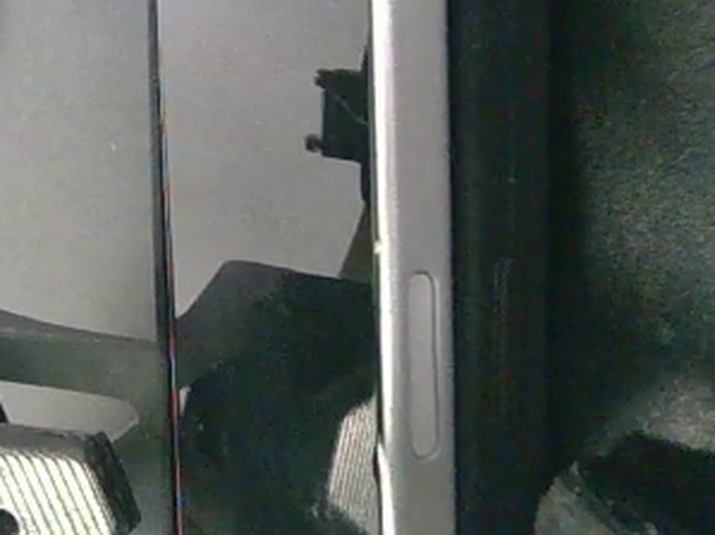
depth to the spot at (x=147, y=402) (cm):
16.5
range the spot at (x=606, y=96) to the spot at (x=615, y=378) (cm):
2.7
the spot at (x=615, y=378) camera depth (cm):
9.7
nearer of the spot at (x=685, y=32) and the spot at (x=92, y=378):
spot at (x=685, y=32)
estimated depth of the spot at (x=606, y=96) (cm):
9.4
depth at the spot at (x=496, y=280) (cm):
9.2
